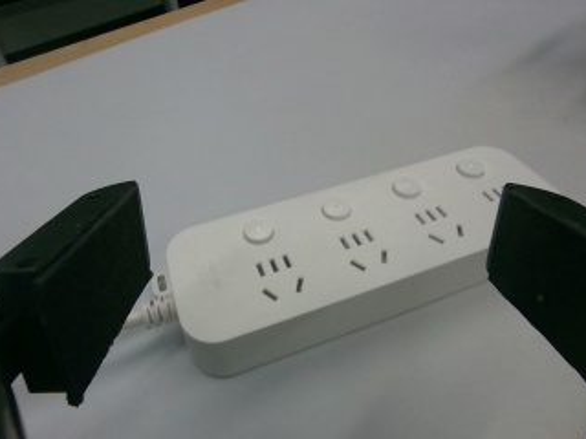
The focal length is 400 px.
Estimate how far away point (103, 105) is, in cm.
35.5
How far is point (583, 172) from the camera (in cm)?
26.5
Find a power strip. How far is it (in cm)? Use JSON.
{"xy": [312, 266], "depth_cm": 17.9}
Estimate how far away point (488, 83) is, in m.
0.358
